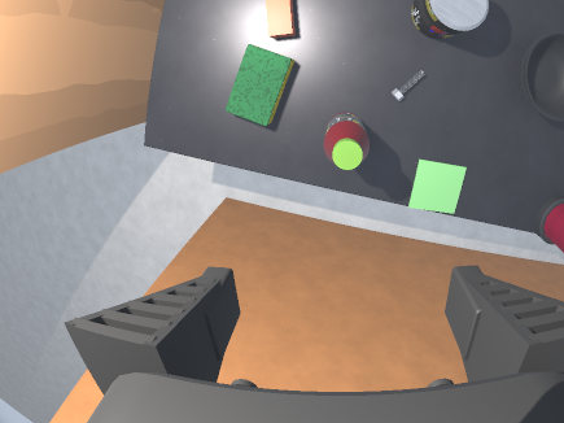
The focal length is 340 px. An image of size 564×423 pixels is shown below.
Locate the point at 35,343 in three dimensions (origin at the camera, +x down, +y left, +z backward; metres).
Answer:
(1.057, 1.940, -2.011)

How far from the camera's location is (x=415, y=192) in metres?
0.481

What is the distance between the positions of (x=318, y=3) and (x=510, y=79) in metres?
0.309

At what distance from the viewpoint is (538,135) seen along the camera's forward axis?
0.410 m

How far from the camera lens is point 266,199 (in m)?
1.192

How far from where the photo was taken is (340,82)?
1.443ft

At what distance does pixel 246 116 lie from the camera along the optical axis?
0.448 m

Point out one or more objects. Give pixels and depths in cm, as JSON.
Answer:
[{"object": "bottle", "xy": [346, 148], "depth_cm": 32.0}, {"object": "sponge", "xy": [259, 84], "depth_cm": 42.8}, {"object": "tile", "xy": [437, 186], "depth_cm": 47.1}, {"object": "can", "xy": [450, 5], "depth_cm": 28.2}, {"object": "bolt", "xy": [407, 86], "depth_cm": 41.5}, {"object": "block", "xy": [279, 5], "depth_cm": 38.5}]

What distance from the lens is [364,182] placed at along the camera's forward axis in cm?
49.1

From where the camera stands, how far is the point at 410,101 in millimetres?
433

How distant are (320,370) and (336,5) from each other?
2.001 ft

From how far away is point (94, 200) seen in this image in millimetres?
1342

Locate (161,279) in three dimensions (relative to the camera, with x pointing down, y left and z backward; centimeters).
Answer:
(16.0, 28.1, -73.7)
